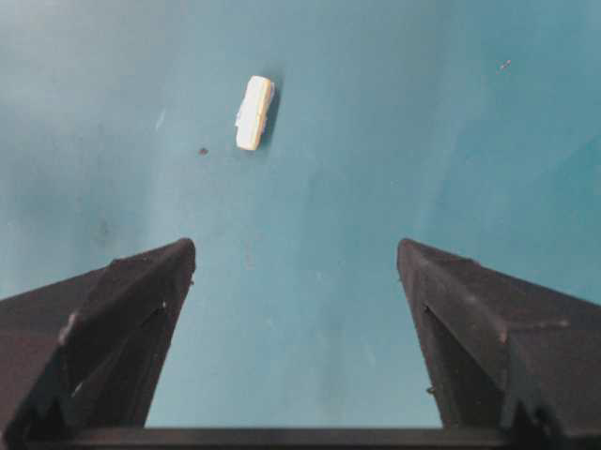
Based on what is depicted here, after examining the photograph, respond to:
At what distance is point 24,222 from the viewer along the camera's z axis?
0.210 meters

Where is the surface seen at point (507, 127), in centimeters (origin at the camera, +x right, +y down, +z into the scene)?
(7.0, -3.5, 20.2)

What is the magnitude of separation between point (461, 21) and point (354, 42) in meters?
0.036

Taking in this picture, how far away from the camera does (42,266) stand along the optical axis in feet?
0.691

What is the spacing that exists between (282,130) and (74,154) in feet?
0.234

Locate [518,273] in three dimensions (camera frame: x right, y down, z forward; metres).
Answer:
(0.074, 0.014, 0.204)

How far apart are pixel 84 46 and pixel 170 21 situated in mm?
30

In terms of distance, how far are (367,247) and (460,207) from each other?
34 millimetres

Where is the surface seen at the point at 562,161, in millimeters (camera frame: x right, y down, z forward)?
(88, -24, 201)

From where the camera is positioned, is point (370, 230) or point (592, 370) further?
point (370, 230)

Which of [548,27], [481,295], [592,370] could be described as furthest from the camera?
[548,27]

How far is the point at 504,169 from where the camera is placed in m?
0.202

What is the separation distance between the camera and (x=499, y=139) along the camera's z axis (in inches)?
7.95

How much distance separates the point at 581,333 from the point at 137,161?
0.159 metres

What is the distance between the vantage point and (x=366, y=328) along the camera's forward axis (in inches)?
8.15

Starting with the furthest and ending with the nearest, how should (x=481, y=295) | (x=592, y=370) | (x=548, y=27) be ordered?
1. (x=548, y=27)
2. (x=481, y=295)
3. (x=592, y=370)

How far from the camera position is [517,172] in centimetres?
20.2

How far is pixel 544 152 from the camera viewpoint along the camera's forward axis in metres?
0.202

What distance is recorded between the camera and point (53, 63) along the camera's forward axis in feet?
0.679

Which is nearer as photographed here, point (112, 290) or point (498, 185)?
point (112, 290)

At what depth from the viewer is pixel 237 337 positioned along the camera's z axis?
0.687ft

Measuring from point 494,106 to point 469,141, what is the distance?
1.4 centimetres

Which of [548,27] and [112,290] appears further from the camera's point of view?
[548,27]
